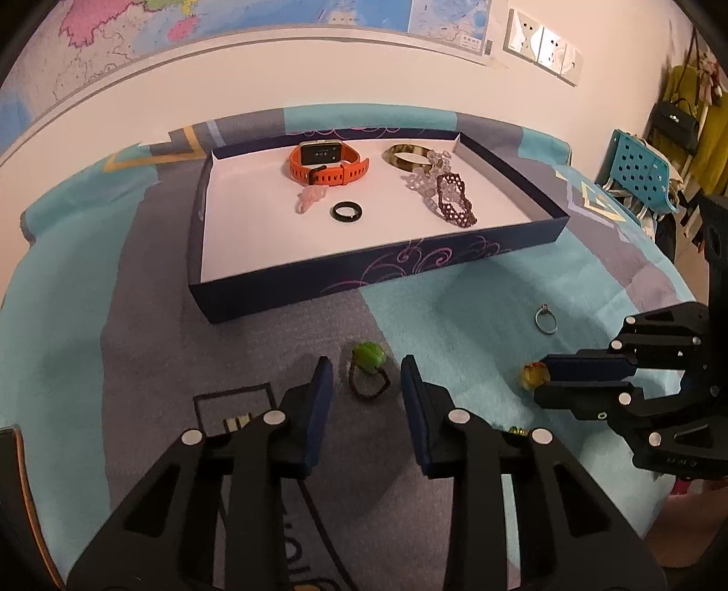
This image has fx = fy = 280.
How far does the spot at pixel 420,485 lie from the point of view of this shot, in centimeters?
Around 10 cm.
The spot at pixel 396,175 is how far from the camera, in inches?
Its depth is about 10 in.
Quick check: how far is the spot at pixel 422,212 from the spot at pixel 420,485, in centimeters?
Just about 19 cm.
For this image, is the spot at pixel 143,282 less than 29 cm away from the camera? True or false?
true
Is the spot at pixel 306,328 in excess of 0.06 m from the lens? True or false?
true
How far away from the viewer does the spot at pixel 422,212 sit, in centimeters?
Around 22 cm.
